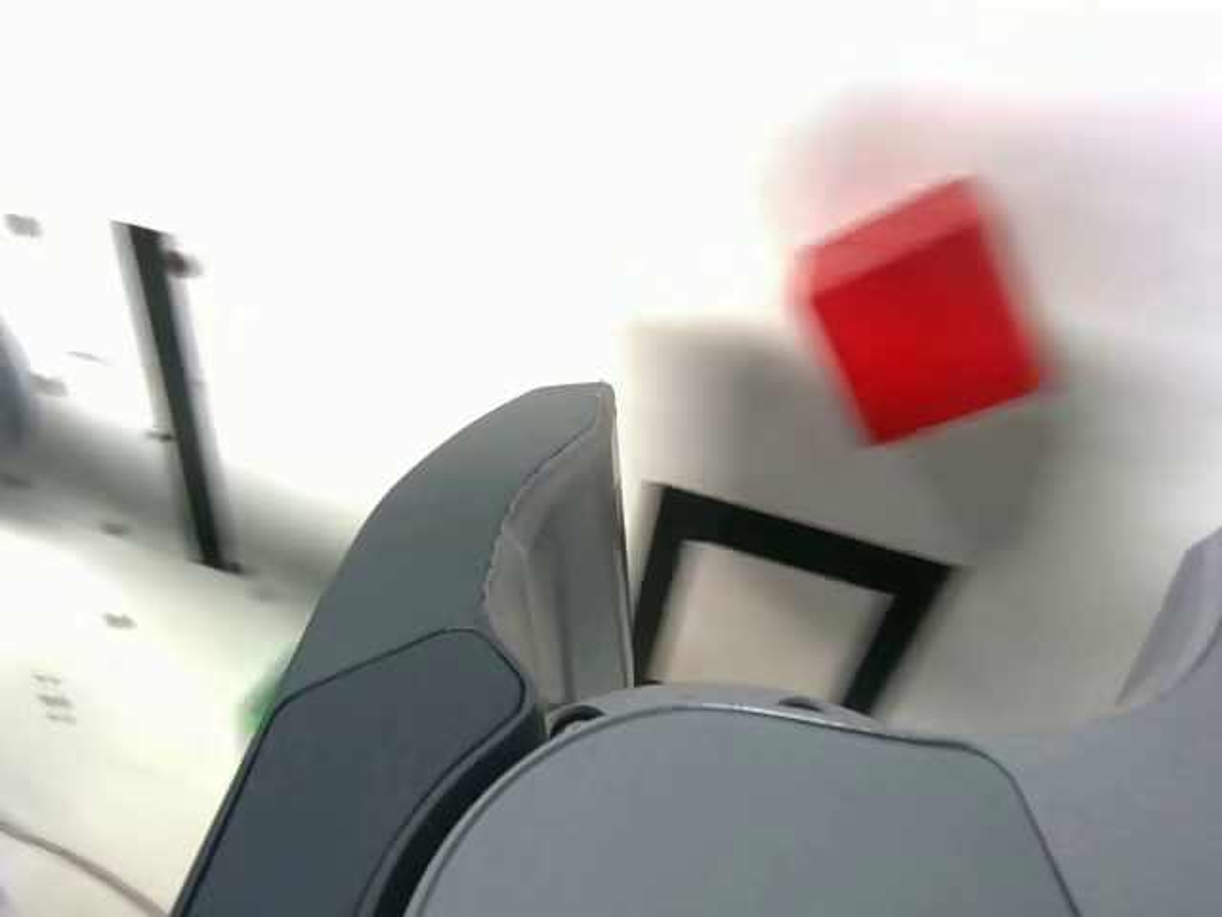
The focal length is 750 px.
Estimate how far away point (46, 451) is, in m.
0.314
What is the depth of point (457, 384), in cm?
24.0
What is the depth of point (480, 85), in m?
0.191
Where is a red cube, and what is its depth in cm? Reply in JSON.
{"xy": [913, 314], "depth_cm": 15.6}
